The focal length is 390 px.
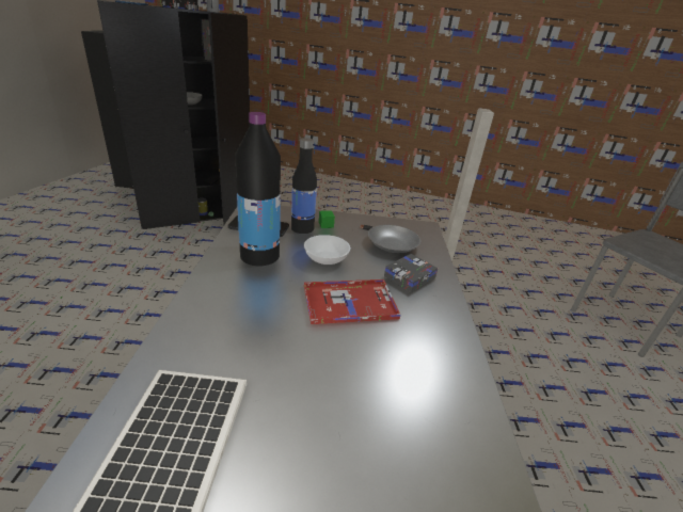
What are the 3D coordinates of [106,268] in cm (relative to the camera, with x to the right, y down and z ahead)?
(-131.7, 6.9, 218.6)

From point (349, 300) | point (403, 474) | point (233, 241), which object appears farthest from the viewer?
point (233, 241)

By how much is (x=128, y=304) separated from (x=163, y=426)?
5.500 ft

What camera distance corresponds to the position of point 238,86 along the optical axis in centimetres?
233.7

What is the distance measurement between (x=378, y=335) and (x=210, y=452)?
333 millimetres

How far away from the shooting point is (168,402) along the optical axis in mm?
523

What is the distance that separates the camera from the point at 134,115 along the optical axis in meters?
2.24

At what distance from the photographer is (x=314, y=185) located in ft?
3.09

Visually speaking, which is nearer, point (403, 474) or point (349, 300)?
point (403, 474)

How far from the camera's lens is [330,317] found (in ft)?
2.38

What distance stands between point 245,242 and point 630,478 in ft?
5.24

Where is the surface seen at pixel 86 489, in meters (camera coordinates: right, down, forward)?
(-0.278, 0.255, 0.427)

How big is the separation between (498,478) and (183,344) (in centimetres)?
49.9

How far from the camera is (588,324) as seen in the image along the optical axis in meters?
2.15

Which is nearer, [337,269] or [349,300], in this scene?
[349,300]

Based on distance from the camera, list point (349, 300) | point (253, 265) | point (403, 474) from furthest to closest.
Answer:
point (253, 265) → point (349, 300) → point (403, 474)

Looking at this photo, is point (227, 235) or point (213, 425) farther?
point (227, 235)

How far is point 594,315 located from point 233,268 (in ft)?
7.25

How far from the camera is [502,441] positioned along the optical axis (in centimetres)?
53.9

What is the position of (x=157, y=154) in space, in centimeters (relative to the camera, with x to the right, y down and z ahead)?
(-112.9, -62.5, 239.4)

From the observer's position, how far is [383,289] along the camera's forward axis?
0.81 m

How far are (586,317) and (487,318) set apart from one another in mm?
603

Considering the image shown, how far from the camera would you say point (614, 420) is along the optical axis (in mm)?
1613
